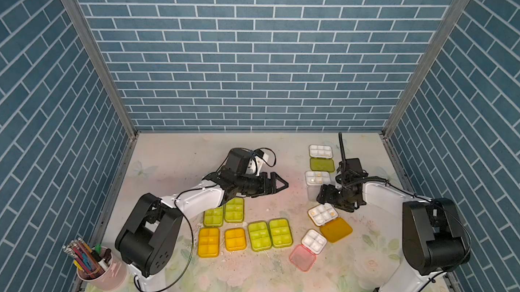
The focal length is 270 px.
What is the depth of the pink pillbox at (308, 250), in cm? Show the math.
Edge pixels: (297, 267), (319, 232)
Real size ≈ 14.0 cm
Size in pixels = √((319 - 297)² + (267 - 232)²) = 41 px
Depth = focal length × real size / size in pixels = 270 × 14.0 / 41 = 92.2 cm
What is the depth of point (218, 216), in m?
0.956
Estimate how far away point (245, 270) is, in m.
0.851
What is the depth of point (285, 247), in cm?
89.9
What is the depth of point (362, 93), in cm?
111.5
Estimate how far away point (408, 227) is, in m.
0.515
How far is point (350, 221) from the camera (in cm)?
96.0
